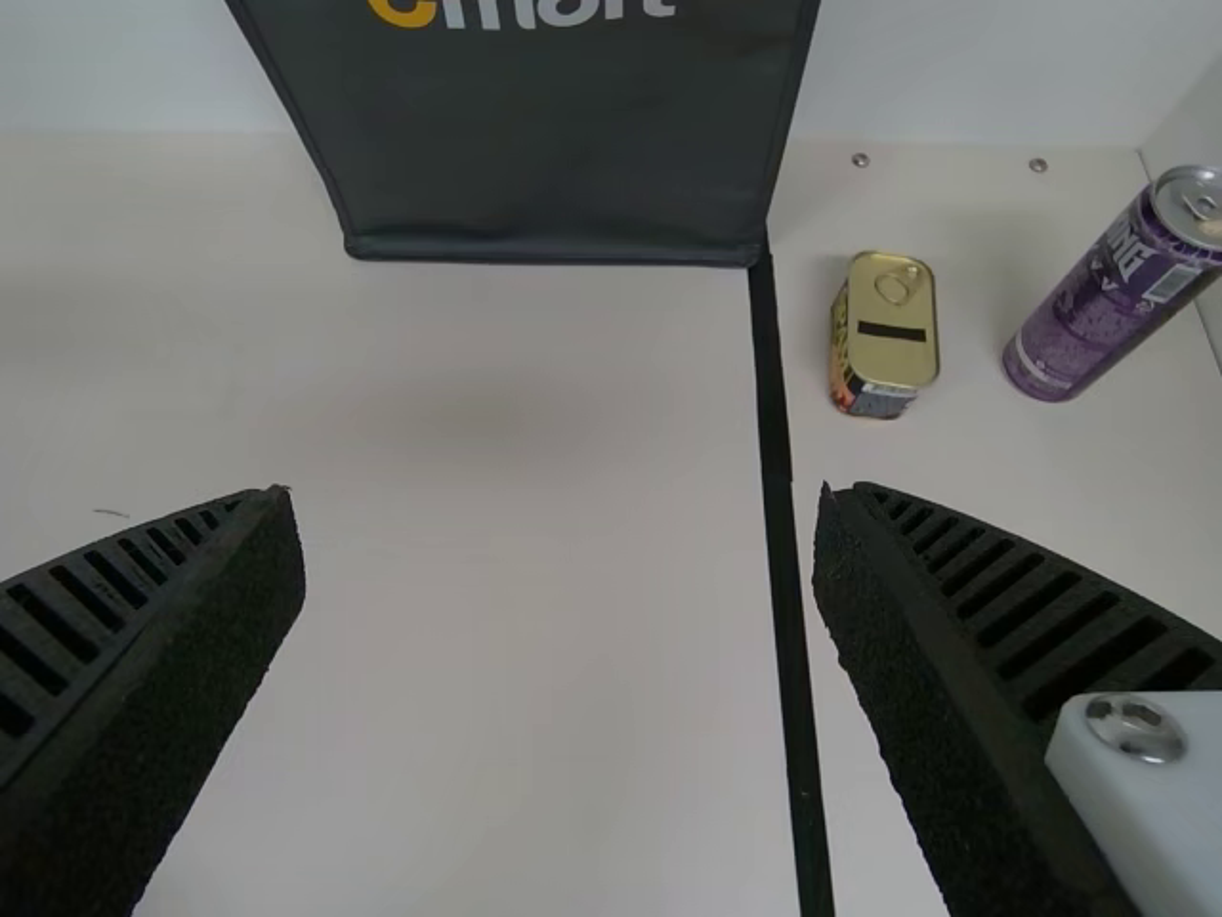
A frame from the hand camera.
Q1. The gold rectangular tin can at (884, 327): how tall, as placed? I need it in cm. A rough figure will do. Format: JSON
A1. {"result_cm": 5}

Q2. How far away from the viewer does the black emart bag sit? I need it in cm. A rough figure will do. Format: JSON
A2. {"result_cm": 44}

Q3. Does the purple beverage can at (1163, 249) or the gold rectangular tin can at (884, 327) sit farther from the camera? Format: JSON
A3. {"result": "gold rectangular tin can"}

